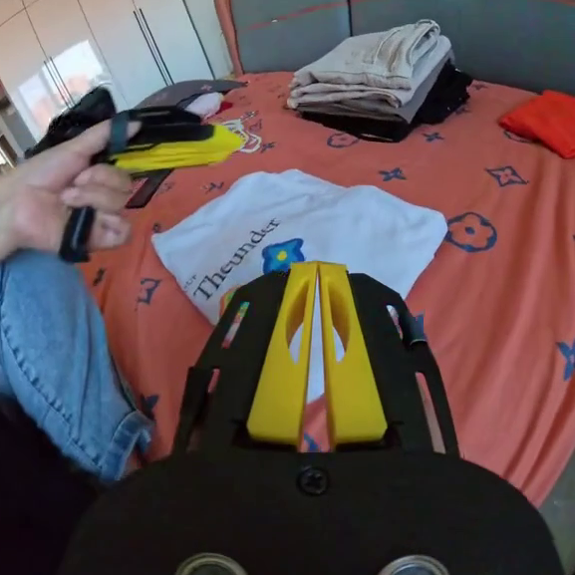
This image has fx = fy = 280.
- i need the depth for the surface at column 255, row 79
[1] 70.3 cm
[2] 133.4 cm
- 2
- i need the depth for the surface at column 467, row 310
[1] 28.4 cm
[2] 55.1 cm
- 1
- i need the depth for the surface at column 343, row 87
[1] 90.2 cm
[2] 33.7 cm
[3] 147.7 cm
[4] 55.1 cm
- 4
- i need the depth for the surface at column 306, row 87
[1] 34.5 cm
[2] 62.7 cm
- 2
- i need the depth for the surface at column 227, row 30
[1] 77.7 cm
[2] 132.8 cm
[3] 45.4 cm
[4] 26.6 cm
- 2
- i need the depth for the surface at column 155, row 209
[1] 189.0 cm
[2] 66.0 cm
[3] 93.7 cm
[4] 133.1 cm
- 2
